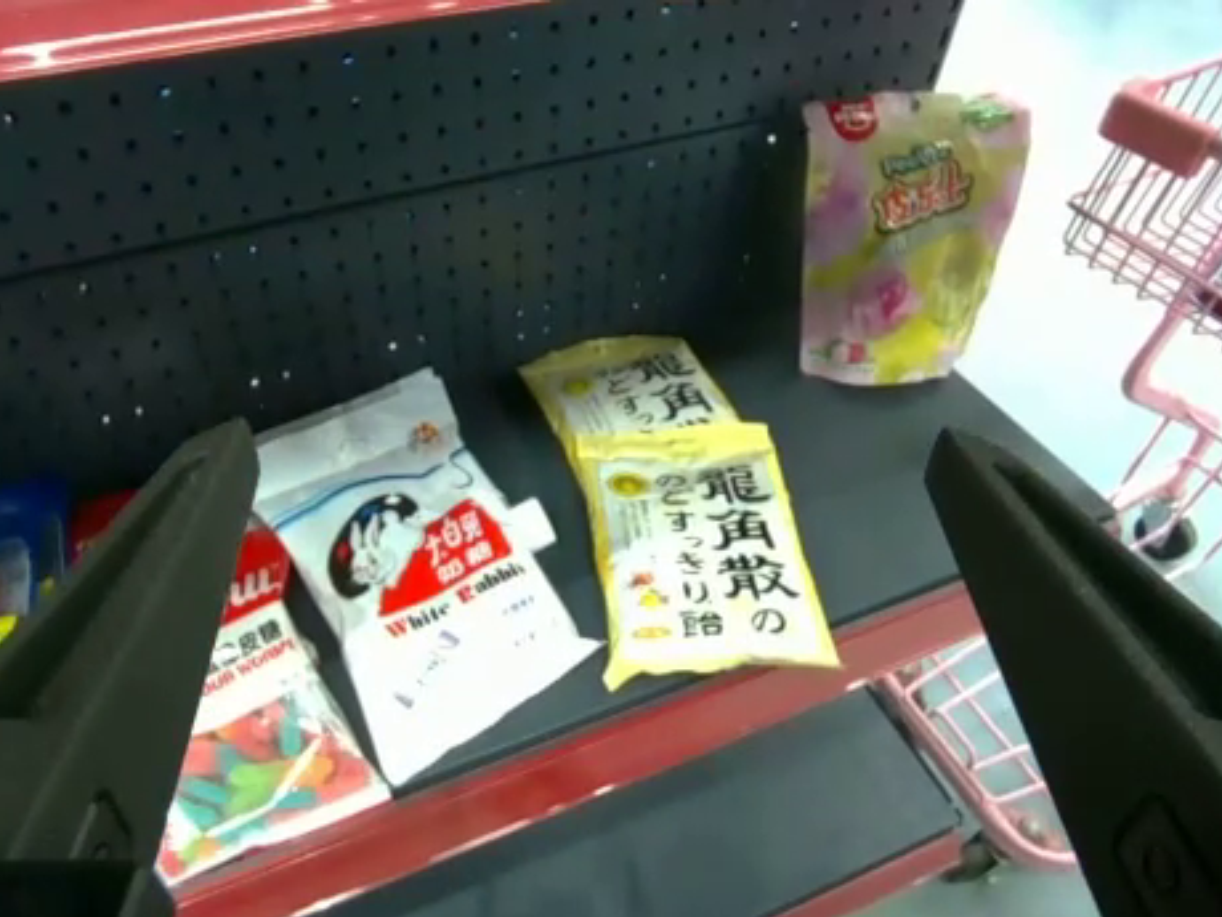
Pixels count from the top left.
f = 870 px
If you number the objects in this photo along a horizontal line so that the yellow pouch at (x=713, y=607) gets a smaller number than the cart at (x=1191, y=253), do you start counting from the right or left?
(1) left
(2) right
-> (1) left
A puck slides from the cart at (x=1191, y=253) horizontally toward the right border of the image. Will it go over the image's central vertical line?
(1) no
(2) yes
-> (1) no
